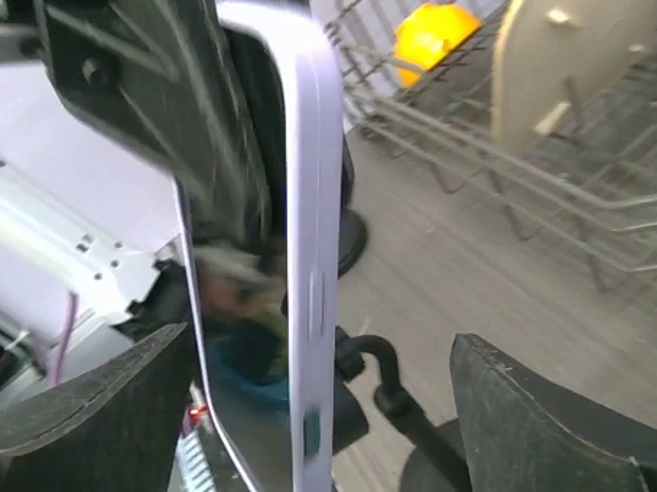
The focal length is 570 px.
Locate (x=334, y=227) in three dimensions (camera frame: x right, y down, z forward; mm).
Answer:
(1, -4, 113)

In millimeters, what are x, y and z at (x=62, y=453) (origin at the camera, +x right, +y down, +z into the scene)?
(-38, 30, 78)

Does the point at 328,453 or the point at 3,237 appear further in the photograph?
the point at 3,237

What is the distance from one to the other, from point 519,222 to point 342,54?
0.38 meters

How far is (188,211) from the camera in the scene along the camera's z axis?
16.5 cm

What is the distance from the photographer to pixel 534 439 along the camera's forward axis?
8.8cm

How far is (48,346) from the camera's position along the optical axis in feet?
2.70

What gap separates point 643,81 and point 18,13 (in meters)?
0.58

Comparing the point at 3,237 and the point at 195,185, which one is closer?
the point at 195,185

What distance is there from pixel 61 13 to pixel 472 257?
17.72 inches

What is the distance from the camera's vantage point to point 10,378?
82.2cm

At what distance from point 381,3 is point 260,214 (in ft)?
2.44

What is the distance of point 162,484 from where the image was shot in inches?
4.89

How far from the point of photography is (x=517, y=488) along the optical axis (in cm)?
9.5

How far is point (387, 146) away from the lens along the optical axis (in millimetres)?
728

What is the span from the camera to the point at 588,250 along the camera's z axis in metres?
0.46

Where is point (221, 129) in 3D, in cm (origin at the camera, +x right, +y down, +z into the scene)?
(-2.1, -2.3, 11.4)

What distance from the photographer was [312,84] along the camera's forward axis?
9.8 centimetres

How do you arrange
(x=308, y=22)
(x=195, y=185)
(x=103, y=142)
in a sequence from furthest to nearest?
(x=103, y=142), (x=195, y=185), (x=308, y=22)

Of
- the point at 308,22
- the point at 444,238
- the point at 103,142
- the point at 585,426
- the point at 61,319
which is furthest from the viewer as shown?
the point at 61,319

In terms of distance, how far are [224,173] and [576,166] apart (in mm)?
496

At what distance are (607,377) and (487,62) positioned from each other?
1.430 feet

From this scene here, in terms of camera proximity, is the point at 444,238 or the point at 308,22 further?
the point at 444,238
